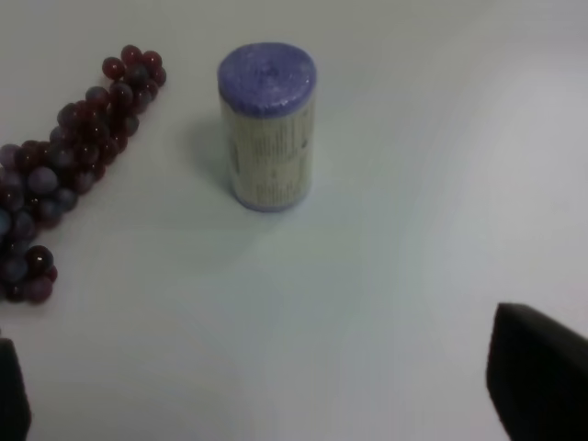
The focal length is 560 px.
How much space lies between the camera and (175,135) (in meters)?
0.471

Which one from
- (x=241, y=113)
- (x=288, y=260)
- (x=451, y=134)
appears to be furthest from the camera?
(x=451, y=134)

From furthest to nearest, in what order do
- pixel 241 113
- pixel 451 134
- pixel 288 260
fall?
pixel 451 134 > pixel 288 260 > pixel 241 113

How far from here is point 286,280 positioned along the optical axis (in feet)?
1.306

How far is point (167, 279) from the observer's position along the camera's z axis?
39.7 centimetres

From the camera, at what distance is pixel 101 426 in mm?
342

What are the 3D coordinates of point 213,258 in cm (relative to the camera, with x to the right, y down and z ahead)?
(-6.2, 1.9, 40.7)

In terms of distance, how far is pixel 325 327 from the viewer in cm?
38.0

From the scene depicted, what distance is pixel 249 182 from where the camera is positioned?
1.310 feet

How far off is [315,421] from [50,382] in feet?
0.549

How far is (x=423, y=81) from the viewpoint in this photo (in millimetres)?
510

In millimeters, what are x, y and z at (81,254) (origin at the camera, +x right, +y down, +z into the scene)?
(-156, 16, 407)

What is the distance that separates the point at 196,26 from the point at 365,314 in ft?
1.098

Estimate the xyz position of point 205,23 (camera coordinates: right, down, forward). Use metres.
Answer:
(-0.091, -0.202, 0.549)

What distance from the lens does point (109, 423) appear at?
34.3 centimetres

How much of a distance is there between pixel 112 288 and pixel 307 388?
151 mm

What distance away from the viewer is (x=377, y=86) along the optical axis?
1.659 feet

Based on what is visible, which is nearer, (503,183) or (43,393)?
(43,393)

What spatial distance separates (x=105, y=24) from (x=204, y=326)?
13.19 inches

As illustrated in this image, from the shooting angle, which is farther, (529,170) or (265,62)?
(529,170)

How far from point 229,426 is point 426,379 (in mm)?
127

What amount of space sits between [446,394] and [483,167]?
192mm

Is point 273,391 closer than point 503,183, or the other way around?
point 273,391
